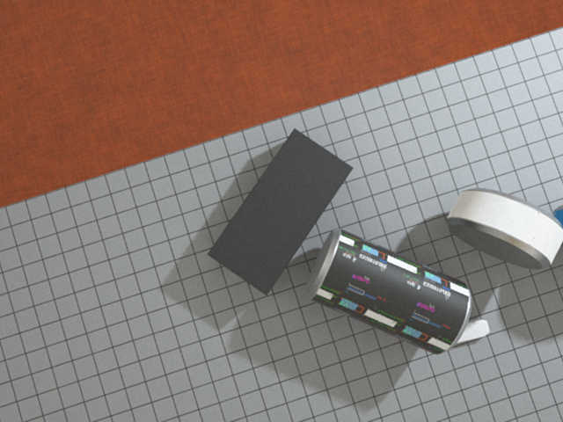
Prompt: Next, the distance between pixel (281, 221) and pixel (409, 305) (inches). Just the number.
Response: 5

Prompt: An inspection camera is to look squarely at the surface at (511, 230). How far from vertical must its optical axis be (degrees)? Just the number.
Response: 16

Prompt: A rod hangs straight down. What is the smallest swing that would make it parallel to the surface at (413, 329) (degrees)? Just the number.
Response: 53

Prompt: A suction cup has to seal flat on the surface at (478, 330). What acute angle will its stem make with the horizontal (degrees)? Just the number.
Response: 89

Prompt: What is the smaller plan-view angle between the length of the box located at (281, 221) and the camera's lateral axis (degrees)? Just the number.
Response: 56

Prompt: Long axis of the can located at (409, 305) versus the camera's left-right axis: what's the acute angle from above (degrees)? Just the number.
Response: 23

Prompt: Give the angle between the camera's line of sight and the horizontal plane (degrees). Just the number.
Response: 86

